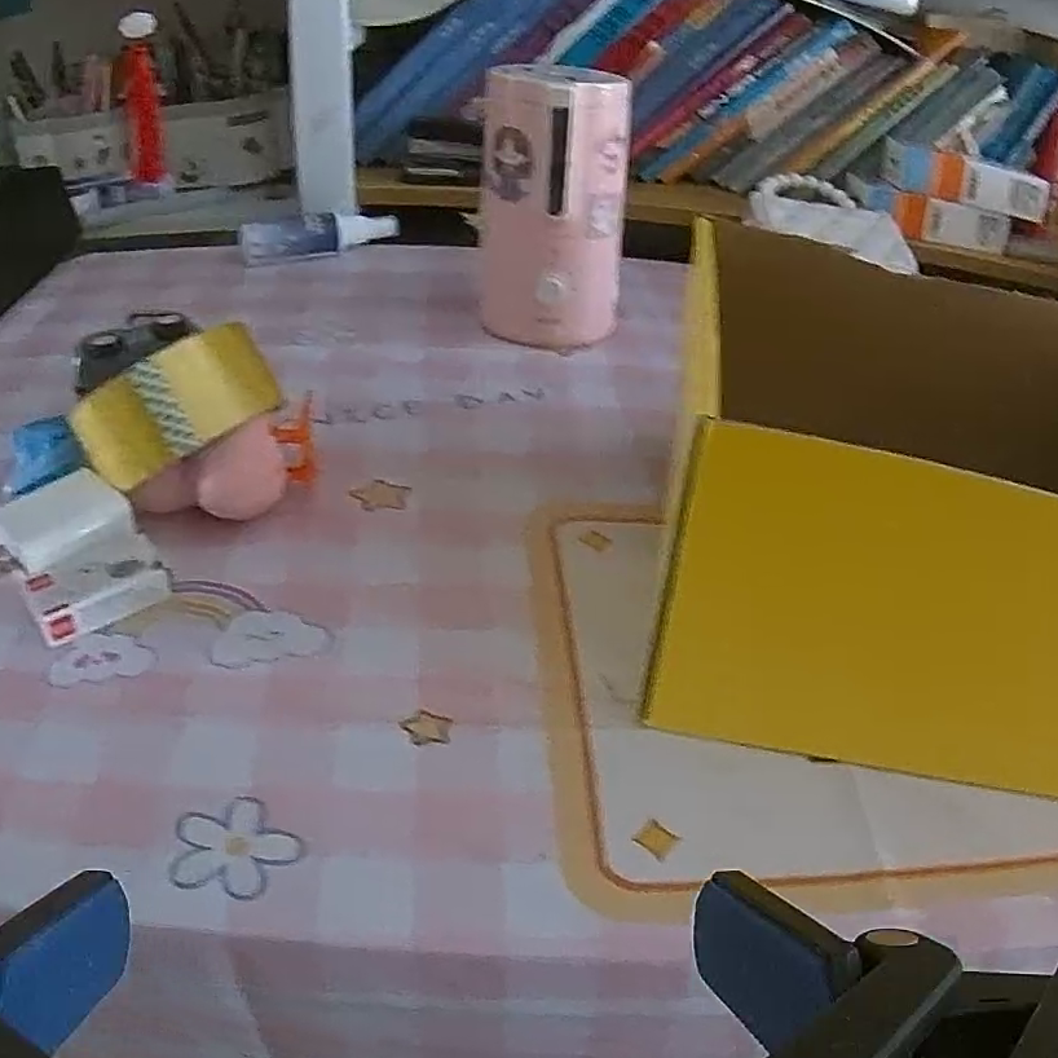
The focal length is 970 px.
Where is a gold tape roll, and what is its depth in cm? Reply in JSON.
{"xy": [199, 387], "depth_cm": 37.1}
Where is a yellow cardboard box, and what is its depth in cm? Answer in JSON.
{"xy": [969, 533], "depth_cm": 23.6}
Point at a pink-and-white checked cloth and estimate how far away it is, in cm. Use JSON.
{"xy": [308, 766], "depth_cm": 30.9}
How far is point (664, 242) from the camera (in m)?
0.705
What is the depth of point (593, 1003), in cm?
26.6
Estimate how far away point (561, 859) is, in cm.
28.1
